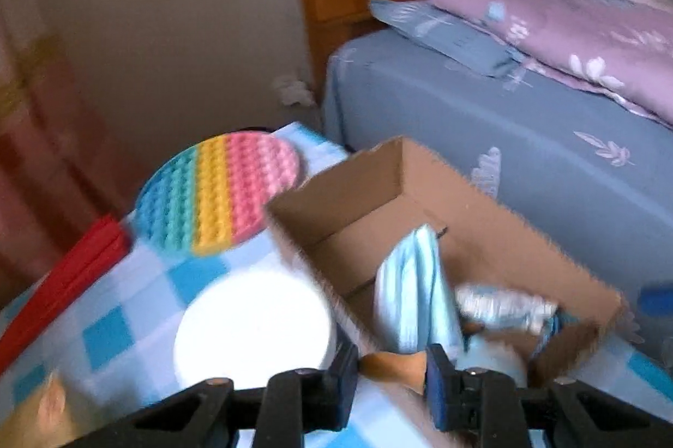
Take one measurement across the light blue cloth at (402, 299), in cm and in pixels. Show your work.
True size ≈ 5.1 cm
Edges: (374, 305), (451, 289)
Size in pixels = sqrt((451 - 374)^2 + (305 - 289)^2) = 79 px
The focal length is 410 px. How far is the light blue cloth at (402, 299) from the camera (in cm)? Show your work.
Distance = focal length * true size / size in pixels = 410 * 5.1 / 79 = 26.5 cm
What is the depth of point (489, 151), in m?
0.737
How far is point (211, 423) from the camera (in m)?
0.074
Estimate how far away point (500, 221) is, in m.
0.280
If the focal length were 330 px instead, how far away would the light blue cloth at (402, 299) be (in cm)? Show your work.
Distance = focal length * true size / size in pixels = 330 * 5.1 / 79 = 21.3 cm
